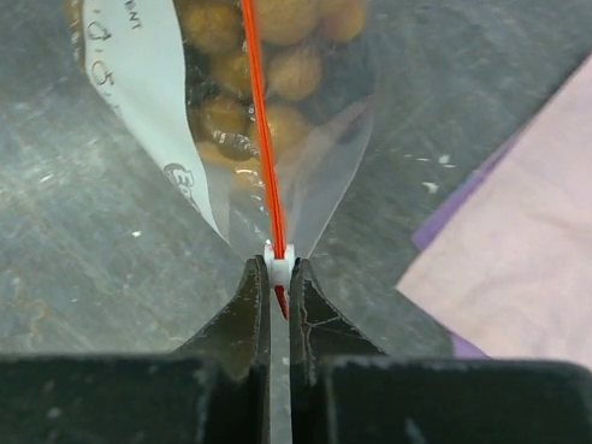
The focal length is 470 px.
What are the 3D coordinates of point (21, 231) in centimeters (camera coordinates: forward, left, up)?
(34.0, 20.2, -0.7)

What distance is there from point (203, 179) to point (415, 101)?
0.27 metres

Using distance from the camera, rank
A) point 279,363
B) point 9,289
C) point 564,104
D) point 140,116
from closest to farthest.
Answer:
point 279,363
point 140,116
point 9,289
point 564,104

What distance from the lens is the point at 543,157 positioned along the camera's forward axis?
0.38 meters

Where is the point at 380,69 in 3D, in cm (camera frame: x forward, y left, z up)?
(37.3, -6.8, 12.2)

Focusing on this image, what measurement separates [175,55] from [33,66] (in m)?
0.25

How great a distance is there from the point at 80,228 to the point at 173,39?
0.767 ft

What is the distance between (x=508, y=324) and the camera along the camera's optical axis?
0.37 meters

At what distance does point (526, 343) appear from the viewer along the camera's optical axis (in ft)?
1.22

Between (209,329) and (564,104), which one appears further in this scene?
(564,104)

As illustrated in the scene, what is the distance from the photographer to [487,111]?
38.3 centimetres

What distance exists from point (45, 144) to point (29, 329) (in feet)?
0.45

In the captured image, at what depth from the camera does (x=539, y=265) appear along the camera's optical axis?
1.236 feet

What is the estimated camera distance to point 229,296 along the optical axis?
357 millimetres

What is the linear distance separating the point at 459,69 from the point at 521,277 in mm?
175

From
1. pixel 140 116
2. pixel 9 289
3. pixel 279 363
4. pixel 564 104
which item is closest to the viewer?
pixel 279 363

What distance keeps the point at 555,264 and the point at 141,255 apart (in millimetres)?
324

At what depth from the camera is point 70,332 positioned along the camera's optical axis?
1.126ft

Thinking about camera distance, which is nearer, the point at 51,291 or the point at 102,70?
the point at 102,70

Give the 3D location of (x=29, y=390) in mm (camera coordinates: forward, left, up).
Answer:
(33, 19, -12)

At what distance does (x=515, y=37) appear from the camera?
1.267ft

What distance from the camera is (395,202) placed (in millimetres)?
372
